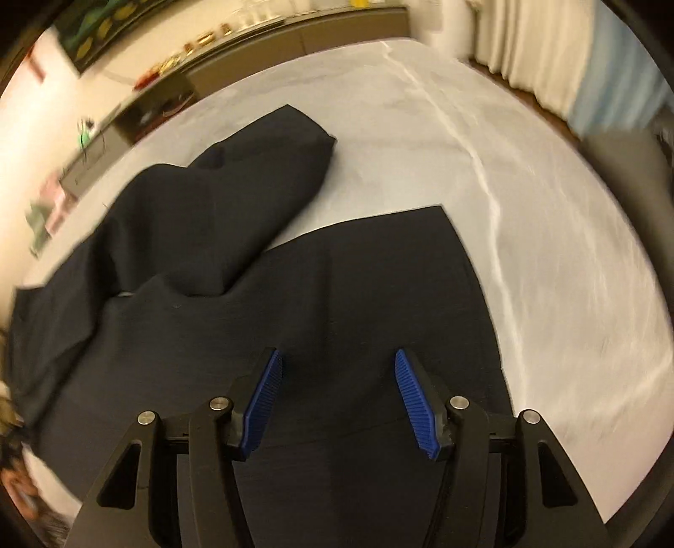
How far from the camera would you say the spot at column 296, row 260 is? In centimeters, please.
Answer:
15.9 cm.
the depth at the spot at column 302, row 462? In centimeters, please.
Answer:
11.2 cm.
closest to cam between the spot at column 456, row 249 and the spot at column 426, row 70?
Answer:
The spot at column 456, row 249.
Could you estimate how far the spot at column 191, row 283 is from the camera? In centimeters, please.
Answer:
16.2 cm.
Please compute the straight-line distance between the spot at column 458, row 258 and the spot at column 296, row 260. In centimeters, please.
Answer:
9.9 cm.
